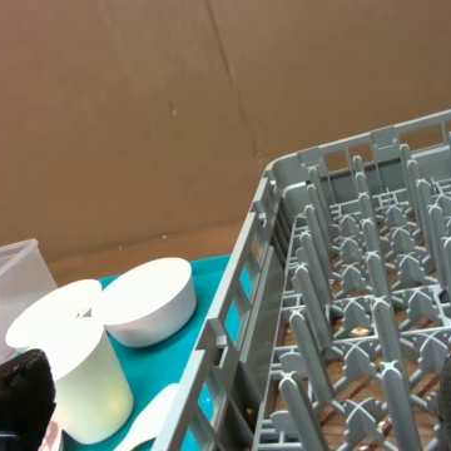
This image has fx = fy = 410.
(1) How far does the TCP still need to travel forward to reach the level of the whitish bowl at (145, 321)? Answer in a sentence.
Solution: Along the gripper's pointing direction, the whitish bowl at (145, 321) lies ahead of the fingertips by 0.262 m.
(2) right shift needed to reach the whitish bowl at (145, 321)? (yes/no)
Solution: No.
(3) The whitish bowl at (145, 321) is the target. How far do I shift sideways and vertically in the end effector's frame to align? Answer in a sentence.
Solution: Aligning the claw with the whitish bowl at (145, 321) in the gripper frame takes 0.102 m to the left and 0.191 m down.
